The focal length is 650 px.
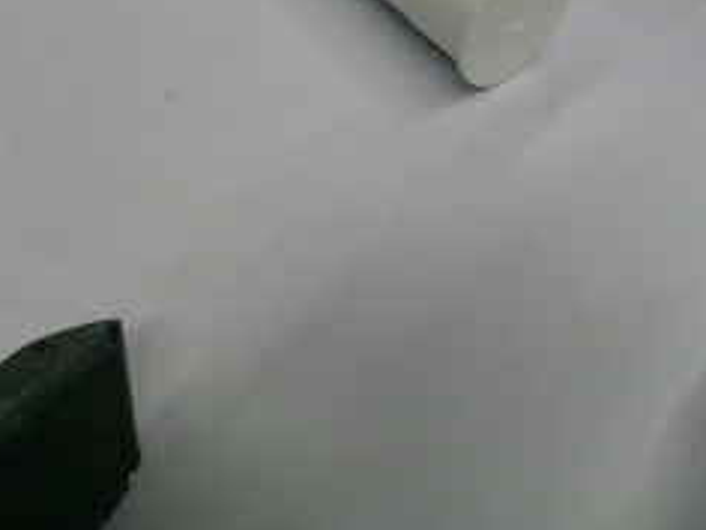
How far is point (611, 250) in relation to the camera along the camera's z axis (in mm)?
111

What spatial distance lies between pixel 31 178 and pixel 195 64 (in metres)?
0.039

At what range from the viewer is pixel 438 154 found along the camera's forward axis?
0.402 ft

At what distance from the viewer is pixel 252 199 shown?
0.393 feet

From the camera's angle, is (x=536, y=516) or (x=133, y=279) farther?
(x=133, y=279)

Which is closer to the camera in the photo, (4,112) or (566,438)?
(566,438)

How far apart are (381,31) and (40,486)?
4.28 inches

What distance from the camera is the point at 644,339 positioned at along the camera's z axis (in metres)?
0.102

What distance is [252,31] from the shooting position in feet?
0.461

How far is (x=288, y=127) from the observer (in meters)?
0.127

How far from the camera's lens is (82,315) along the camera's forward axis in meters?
0.110

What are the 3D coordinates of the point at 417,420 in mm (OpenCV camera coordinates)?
(10, 24, 98)

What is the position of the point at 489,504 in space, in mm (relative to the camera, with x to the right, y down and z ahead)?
(20, 35, 92)

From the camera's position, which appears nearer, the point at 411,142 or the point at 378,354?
the point at 378,354

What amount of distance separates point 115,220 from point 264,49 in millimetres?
48

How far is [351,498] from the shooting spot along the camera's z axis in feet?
0.307

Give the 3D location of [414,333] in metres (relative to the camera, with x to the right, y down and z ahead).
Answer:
(0.010, 0.011, 0.105)

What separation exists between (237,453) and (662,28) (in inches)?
4.72

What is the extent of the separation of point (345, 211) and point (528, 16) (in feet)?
0.160

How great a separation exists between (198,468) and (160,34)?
9.2 centimetres

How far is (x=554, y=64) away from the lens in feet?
0.433
